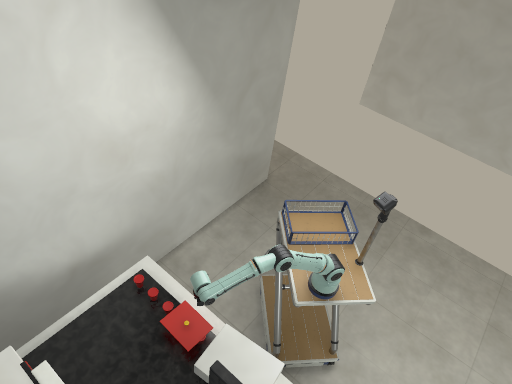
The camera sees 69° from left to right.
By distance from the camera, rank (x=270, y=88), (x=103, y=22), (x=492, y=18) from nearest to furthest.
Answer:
(x=103, y=22)
(x=270, y=88)
(x=492, y=18)

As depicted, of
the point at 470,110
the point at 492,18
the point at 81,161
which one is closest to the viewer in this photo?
the point at 81,161

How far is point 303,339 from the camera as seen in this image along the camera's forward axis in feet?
9.021

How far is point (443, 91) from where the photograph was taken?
15.748 ft

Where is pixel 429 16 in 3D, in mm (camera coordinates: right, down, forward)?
(2094, -2118, 4485)

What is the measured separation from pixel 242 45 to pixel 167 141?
86.3cm

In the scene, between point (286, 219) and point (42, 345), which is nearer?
point (42, 345)

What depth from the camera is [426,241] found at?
3.788 meters

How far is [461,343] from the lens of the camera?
3.027 metres

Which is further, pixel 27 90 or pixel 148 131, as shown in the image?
pixel 148 131

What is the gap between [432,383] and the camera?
276.8 centimetres

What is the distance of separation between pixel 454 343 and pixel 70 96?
326.5 cm

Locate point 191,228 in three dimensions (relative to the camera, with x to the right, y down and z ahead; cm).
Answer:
(-59.4, 33.6, 342.2)

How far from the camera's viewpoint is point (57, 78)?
170.6 cm

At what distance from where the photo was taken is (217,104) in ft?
9.040

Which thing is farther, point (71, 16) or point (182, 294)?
point (182, 294)

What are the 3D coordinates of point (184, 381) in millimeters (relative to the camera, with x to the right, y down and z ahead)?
(-340, 902, 1769)

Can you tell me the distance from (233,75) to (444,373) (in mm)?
2754

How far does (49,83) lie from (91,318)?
1180 millimetres

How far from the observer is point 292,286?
82.78 inches

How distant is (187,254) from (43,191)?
5.152ft

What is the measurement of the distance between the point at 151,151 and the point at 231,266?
4.400 feet

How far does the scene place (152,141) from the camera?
7.927 ft
